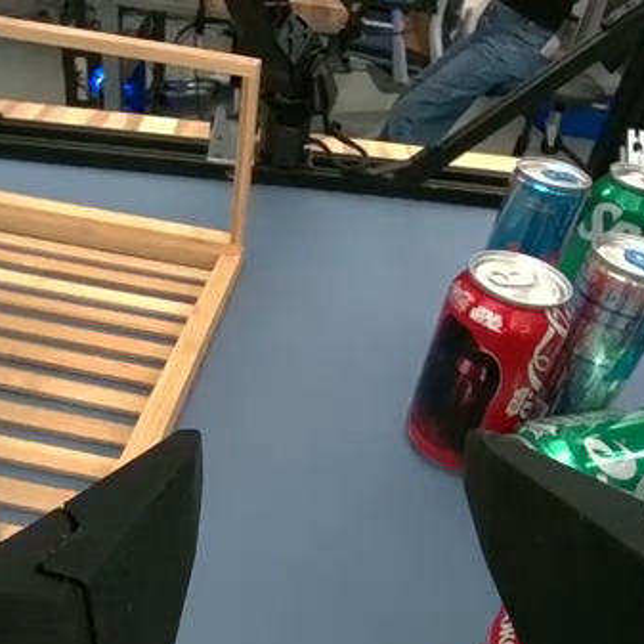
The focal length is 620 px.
Suppose a sound pulse were emitted from the camera. Which would it hit later, the red can at (503, 325) or the green can at (629, 207)?
The green can.
Which fits the blank to make this false, closer to or farther from: 'the red can at (503, 325) is ___ the camera than the green can at (629, 207)'?
Farther from.
In which direction, rightward or leftward from the camera, would a sideways sweep of the green can at (629, 207) bring it into contact with the red can at (503, 325)?
Leftward.
If I poke the right side of the green can at (629, 207), as seen in the image, does it move closer to the red can at (503, 325)?
Yes.
If this photo were flipped horizontally, would the blue-tabbed can at (549, 182) appear on the left or right side of the gripper?
Left.
If the image is revealed gradually from the bottom up, which of the blue-tabbed can at (549, 182) or the red can at (503, 325) appears last?
The blue-tabbed can.
